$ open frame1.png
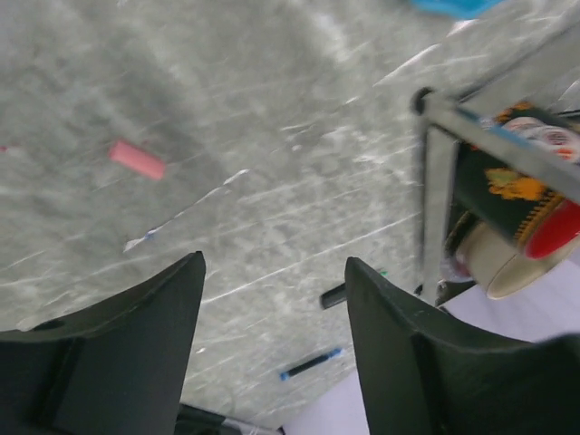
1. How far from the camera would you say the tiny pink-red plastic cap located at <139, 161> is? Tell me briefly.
Maybe 8.3 inches.
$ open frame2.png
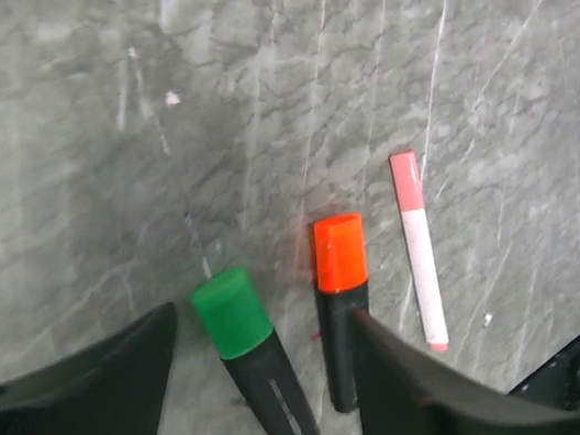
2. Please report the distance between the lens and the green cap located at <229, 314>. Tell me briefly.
It's roughly 7.0 inches from the lens.
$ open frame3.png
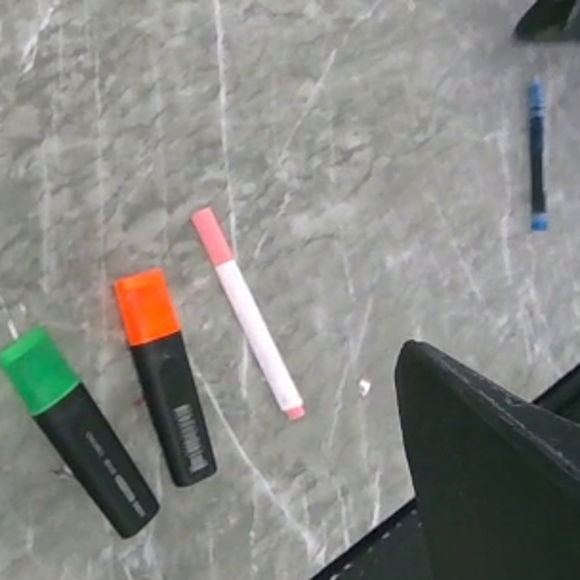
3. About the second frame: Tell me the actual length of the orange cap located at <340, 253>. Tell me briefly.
Best guess, 1.4 inches.
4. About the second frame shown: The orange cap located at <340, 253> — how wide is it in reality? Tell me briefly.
It's about 0.9 inches across.
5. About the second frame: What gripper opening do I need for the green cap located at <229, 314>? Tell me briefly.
Close to 1.0 inches.
